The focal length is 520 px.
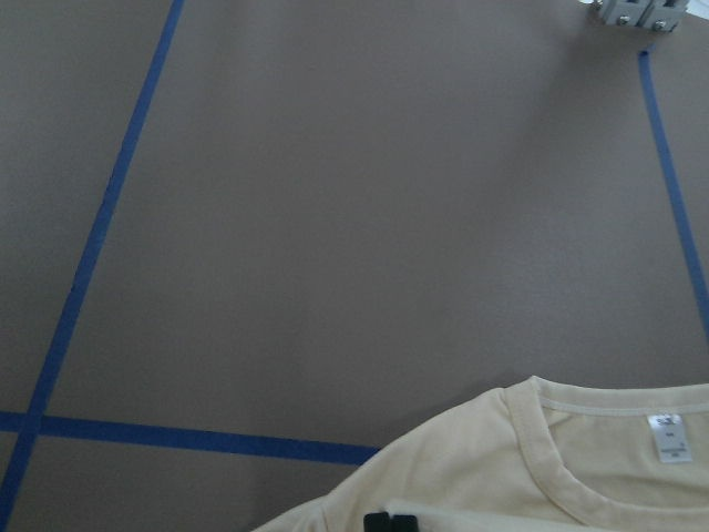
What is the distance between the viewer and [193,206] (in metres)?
0.346

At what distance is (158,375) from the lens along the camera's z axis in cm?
29.4

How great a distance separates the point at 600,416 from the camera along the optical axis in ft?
0.982

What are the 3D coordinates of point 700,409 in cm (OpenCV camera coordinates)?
(20.5, 8.3, 30.4)

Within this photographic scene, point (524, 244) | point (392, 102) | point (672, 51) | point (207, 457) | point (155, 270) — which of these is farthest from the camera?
point (672, 51)

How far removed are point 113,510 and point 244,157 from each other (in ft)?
0.760

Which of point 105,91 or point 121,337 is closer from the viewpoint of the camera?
point 121,337

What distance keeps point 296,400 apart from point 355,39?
29.9 cm

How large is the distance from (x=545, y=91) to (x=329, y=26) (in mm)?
186

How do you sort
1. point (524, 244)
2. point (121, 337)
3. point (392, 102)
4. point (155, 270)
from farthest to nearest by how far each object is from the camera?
point (392, 102) → point (524, 244) → point (155, 270) → point (121, 337)

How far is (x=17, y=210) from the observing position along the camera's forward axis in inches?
13.25

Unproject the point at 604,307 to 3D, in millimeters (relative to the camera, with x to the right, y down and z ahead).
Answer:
(160, 25, 331)

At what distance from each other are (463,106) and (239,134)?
0.566 feet

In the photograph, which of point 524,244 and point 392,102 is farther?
point 392,102

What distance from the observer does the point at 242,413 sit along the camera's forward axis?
288mm

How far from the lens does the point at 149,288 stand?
0.318m

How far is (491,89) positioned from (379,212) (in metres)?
0.151

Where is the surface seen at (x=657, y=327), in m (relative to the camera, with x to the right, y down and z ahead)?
(0.192, 0.037, 0.327)

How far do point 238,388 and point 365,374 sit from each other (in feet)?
0.239

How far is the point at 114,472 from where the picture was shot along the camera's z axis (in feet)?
0.885

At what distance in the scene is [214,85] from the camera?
39.5 cm

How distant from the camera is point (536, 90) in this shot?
41.3 cm

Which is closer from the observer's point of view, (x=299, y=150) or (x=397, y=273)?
(x=397, y=273)
